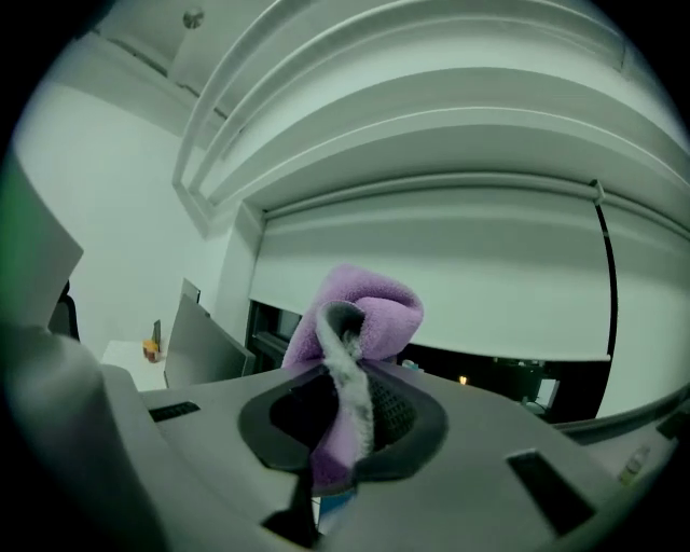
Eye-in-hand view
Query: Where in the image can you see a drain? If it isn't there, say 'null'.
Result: null
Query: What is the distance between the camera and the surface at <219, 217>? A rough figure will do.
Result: 47 inches
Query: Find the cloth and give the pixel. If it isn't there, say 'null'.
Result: <364, 312>
